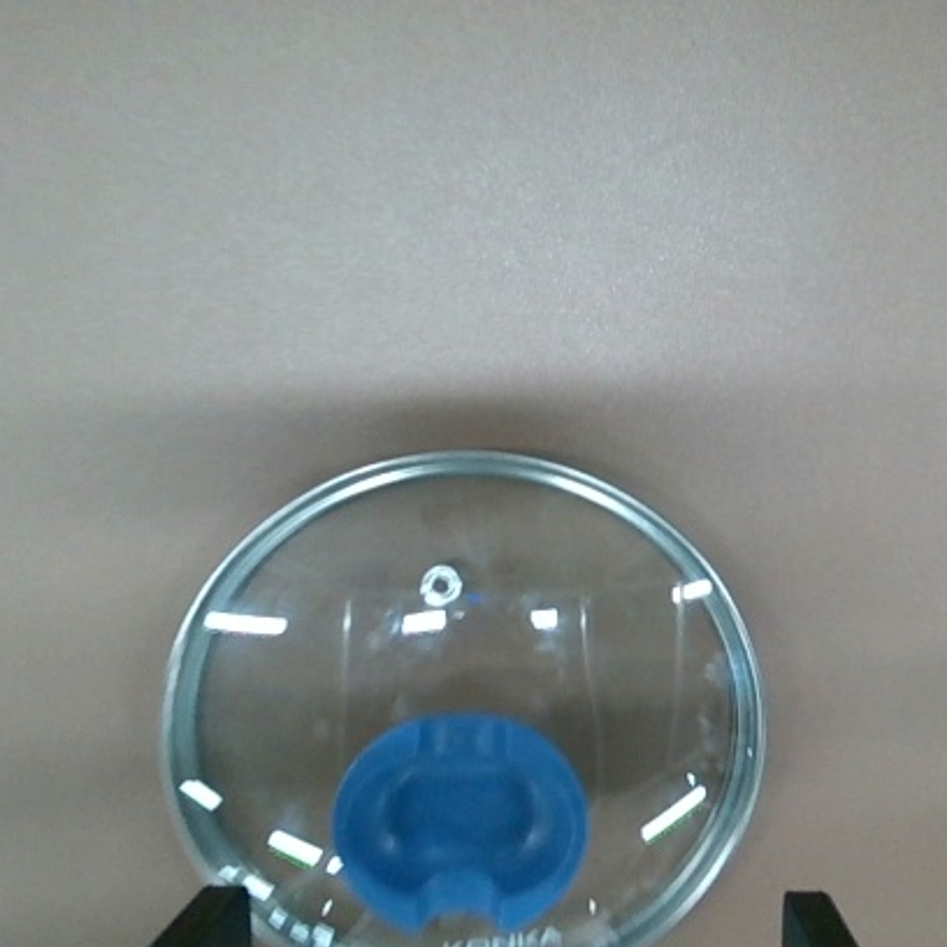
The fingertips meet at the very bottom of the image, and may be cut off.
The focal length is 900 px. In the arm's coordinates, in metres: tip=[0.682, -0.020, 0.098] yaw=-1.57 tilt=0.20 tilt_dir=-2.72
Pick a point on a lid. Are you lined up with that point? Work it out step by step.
Lid: pixel (465, 695)
Going straight down, the gripper lands at: (516, 769)
Gap right in the picture ≈ -0.014 m
Gap up in the picture ≈ -0.002 m
Picture right, in the arm's axes = (cos(yaw), sin(yaw)) = (cos(-1.57), sin(-1.57)) = (0.001, -1.000)
Picture up, in the arm's axes = (-sin(yaw), cos(yaw)) = (1.000, 0.001)
Move = gap right × picture right + gap up × picture up = -0.014 × (0.001, -1.000) + (-0.002) × (1.000, 0.001) = (-0.002, 0.014) m
Target = tip + move = (0.682, -0.020) + (-0.002, 0.014) = (0.680, -0.006) m
Length of the move = √((-0.002)² + 0.014²) = 0.014 m
Lined up (within 0.02 m)? 0.014 < 0.02, so yes
